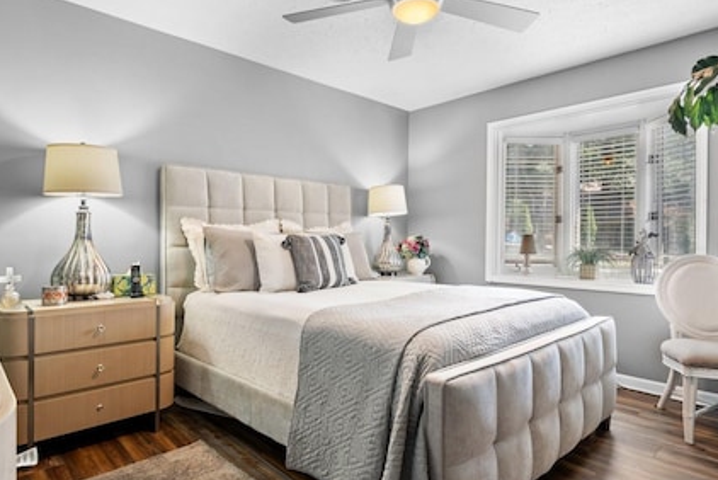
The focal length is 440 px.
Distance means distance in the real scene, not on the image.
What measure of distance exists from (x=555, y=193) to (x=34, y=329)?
13.1 ft

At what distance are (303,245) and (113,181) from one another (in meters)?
1.18

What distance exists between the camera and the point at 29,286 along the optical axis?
2.65 m

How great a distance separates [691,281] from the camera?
2.92 meters

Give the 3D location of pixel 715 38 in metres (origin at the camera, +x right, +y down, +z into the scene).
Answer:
(2.42, -1.37, 2.96)

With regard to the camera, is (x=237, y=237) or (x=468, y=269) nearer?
(x=237, y=237)

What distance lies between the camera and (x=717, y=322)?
9.26 ft

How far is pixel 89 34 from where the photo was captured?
9.31 ft

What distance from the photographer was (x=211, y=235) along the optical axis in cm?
293

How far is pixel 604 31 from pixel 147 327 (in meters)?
3.52

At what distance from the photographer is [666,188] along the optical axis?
3.39 m

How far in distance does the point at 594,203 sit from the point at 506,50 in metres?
1.55

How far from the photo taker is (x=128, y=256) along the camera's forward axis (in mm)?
2995

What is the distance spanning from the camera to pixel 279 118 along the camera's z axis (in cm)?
381

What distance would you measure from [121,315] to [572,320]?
2.47m

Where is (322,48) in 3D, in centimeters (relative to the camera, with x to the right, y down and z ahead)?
(-28, -146, 336)

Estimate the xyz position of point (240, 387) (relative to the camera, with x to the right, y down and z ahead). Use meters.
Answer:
(-0.63, 0.78, 2.37)

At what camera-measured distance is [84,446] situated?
240 centimetres

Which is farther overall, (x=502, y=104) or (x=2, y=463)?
(x=502, y=104)

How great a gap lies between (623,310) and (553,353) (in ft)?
6.05

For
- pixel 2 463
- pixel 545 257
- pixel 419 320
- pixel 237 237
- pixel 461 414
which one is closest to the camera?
pixel 2 463

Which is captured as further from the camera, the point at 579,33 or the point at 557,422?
the point at 579,33

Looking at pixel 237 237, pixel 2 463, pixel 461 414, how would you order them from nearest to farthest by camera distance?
1. pixel 2 463
2. pixel 461 414
3. pixel 237 237
